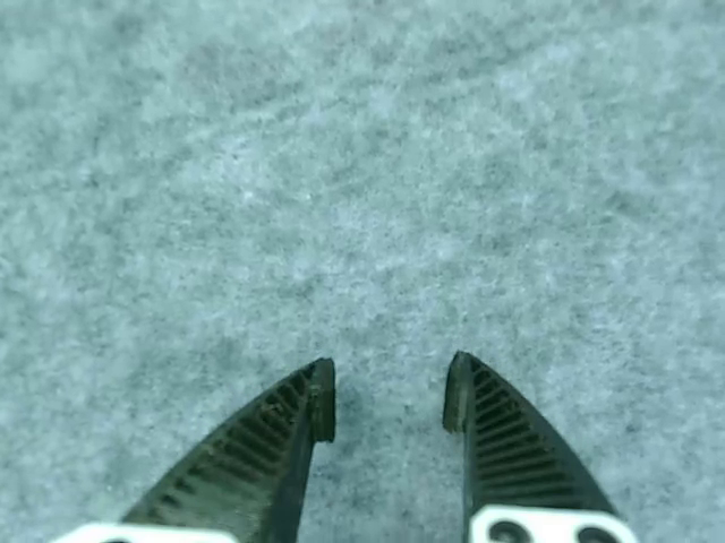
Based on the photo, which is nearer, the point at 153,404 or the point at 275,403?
the point at 275,403

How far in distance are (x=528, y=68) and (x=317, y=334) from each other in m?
0.084

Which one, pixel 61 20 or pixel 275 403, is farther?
pixel 61 20

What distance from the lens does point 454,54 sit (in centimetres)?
12.7

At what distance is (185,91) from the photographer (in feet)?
0.431

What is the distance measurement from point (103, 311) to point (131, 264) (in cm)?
1.5

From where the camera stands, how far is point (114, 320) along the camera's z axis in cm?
13.3

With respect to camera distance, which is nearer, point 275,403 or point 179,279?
point 275,403

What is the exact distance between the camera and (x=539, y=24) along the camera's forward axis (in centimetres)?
12.5

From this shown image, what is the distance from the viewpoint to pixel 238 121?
0.131 meters

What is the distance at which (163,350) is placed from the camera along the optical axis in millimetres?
133

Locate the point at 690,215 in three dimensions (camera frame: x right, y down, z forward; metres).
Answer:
(0.076, -0.014, 0.124)

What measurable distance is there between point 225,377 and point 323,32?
0.091m

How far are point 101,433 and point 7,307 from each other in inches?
1.65

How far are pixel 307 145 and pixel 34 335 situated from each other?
0.088m

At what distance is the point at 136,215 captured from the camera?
13.3cm

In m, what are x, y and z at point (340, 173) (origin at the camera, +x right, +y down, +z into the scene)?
(-0.009, -0.025, 0.129)

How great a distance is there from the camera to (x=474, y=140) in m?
0.127

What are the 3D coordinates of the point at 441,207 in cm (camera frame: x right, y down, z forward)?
(1.6, -1.6, 12.8)

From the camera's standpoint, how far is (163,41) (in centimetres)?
13.1

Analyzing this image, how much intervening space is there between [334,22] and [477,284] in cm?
7.5
